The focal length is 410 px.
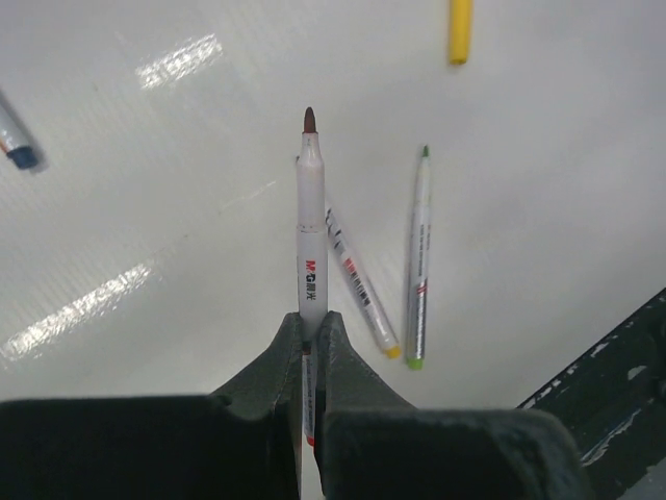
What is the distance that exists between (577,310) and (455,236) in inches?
4.49

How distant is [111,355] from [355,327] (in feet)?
0.433

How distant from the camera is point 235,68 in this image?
21.2 cm

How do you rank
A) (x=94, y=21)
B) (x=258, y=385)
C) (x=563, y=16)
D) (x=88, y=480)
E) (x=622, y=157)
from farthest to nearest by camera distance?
(x=622, y=157) → (x=563, y=16) → (x=94, y=21) → (x=258, y=385) → (x=88, y=480)

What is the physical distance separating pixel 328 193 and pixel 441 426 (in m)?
0.201

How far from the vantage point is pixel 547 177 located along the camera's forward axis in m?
0.271

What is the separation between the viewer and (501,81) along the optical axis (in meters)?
0.255

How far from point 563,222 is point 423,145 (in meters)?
0.118

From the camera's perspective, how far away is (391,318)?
0.248 metres

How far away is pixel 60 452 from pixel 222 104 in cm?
20.6

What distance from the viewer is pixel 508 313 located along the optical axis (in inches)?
10.64

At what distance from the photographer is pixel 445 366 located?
26.1 centimetres

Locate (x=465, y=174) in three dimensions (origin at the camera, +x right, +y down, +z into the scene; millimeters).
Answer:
(80, -50, 254)

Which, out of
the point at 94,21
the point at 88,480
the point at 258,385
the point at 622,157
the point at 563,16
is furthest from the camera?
the point at 622,157

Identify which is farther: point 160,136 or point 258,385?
point 160,136

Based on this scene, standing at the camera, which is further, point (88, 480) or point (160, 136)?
point (160, 136)

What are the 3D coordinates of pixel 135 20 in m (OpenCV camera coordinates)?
(-0.100, -0.115, 0.198)

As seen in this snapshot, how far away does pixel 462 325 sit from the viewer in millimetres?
261

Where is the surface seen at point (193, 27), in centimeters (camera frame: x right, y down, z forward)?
(-7.4, -11.6, 20.5)

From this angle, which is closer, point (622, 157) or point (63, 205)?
point (63, 205)

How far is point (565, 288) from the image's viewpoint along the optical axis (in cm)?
28.2

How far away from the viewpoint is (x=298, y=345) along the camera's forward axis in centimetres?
11.2

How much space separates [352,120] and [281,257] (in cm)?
8.8
